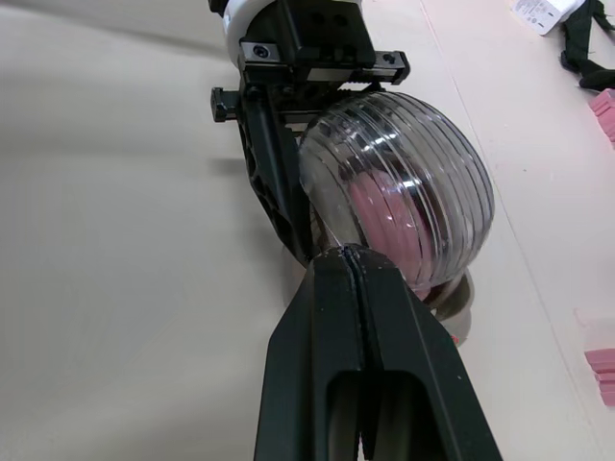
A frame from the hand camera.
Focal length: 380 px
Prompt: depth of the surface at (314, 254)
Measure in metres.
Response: 0.130 metres

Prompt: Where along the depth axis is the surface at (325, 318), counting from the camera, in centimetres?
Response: 6.4 centimetres

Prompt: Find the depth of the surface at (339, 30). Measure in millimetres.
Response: 136 millimetres

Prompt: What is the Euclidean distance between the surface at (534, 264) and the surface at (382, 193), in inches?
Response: 7.5 inches

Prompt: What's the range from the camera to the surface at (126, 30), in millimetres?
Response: 239 millimetres

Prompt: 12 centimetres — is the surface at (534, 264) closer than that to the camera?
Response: no

